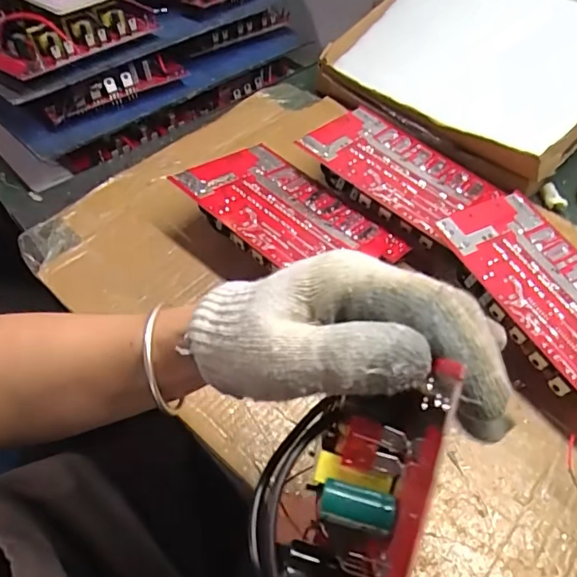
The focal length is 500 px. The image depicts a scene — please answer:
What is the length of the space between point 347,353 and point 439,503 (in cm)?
22.7

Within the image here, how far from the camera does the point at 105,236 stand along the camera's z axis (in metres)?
0.486

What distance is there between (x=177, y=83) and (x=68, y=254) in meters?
0.342

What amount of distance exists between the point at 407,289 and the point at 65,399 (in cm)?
20.6

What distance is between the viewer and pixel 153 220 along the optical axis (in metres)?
0.507

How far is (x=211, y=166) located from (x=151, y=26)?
0.923ft

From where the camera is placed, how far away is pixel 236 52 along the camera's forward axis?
75.5 centimetres

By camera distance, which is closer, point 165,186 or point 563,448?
point 563,448

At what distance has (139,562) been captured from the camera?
435 mm

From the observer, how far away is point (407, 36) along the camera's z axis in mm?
684

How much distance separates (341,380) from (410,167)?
1.216ft

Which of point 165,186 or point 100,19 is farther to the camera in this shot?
point 100,19

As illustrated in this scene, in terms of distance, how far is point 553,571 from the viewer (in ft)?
1.060

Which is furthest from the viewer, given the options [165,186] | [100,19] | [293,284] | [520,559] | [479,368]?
[100,19]

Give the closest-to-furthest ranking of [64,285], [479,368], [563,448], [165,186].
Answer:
1. [479,368]
2. [563,448]
3. [64,285]
4. [165,186]

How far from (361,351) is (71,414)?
19.4cm

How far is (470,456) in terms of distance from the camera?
36.8cm

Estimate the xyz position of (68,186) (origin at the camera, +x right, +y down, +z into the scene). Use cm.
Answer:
(-23.3, -10.8, 52.6)

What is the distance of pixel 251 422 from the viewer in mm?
383

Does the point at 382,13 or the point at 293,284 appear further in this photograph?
the point at 382,13

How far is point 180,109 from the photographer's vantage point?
715mm

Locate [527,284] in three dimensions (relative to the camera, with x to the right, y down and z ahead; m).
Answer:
(0.193, -0.004, 0.402)

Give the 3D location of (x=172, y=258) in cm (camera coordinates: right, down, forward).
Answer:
(-11.1, -2.9, 47.5)
